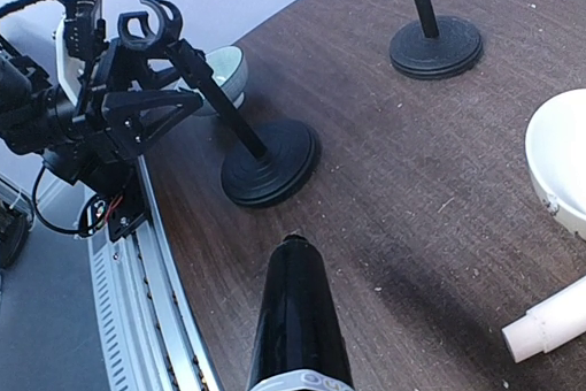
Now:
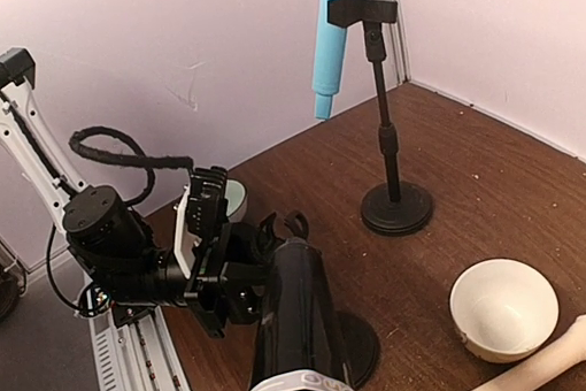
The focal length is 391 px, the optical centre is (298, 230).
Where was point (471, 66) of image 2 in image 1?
out of view
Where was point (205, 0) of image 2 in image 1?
out of view
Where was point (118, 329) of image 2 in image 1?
[115, 244]
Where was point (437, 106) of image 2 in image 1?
out of view
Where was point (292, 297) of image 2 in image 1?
moved
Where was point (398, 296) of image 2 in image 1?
[449, 153]
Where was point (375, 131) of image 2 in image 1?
out of view
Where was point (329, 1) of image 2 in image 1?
out of view
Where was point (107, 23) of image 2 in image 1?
out of view
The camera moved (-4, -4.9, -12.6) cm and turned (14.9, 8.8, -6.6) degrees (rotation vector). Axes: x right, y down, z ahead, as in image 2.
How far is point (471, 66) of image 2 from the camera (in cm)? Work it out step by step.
In image 1: out of view, so can't triangulate
Depth ~ 70.7 cm
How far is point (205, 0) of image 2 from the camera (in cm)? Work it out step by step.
In image 1: out of view, so can't triangulate
Depth ~ 63.2 cm
